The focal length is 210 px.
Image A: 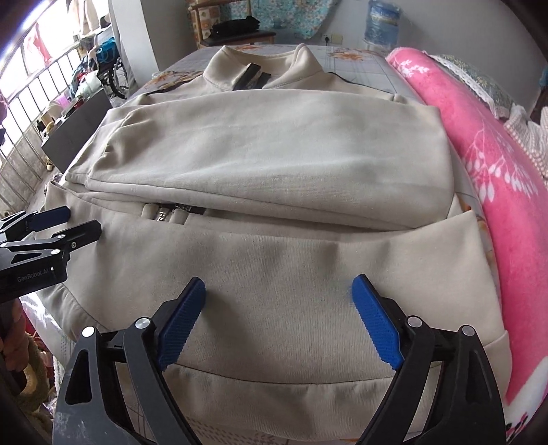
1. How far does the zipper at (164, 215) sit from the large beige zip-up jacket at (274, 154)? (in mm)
99
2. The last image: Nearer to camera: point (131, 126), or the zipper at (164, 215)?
zipper at (164, 215)
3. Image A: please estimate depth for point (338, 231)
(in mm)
134
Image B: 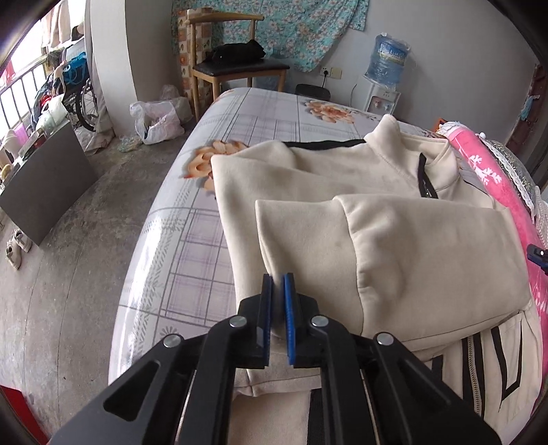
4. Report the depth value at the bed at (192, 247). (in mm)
162
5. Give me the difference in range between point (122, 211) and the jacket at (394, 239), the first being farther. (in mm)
596
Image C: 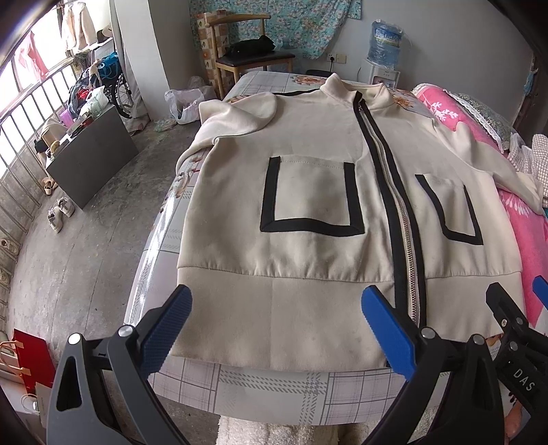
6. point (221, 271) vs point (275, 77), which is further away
point (275, 77)
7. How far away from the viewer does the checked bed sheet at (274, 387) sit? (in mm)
154
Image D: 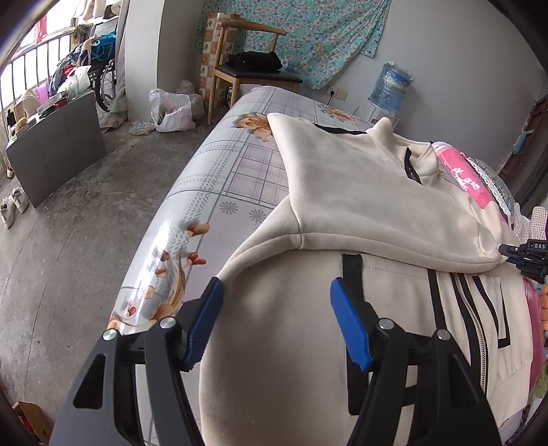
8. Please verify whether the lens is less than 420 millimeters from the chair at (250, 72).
No
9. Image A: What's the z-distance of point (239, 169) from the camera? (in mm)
147
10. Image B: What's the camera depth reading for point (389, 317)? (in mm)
123
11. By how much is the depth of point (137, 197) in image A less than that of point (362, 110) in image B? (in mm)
1158
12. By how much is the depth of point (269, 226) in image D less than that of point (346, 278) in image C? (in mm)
48
